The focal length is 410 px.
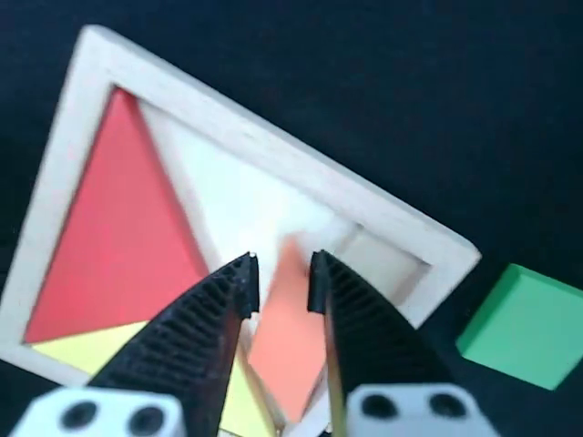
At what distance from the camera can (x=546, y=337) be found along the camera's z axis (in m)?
0.136

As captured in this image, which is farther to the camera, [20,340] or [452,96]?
[20,340]

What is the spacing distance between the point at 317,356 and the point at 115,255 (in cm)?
7.6

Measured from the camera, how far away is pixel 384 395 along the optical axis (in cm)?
7.5

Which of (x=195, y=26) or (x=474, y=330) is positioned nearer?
(x=195, y=26)

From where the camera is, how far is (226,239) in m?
0.133

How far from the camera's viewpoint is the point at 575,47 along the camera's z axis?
0.361ft

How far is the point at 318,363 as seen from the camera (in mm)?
147

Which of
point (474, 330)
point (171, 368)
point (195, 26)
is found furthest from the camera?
point (474, 330)

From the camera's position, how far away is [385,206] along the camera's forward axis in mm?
121

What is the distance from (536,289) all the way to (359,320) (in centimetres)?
6.9

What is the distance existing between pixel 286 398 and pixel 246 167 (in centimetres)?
8.9

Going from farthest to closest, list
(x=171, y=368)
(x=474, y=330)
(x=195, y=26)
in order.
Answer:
(x=474, y=330) > (x=195, y=26) > (x=171, y=368)

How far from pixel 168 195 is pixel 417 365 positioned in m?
0.082

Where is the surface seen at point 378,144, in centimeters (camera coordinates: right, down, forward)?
(2.7, -2.0, 12.1)

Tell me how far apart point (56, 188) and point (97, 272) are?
0.096 feet

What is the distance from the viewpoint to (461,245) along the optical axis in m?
0.124

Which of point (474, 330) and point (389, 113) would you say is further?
point (474, 330)

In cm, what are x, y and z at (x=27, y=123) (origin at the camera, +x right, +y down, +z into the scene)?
(-7.4, -2.5, 11.9)

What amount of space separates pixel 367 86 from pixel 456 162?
0.036m

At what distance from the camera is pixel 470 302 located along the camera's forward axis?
0.469 ft

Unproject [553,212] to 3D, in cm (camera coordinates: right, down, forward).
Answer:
(8.3, 0.0, 12.9)

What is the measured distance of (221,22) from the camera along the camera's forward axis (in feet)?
0.355
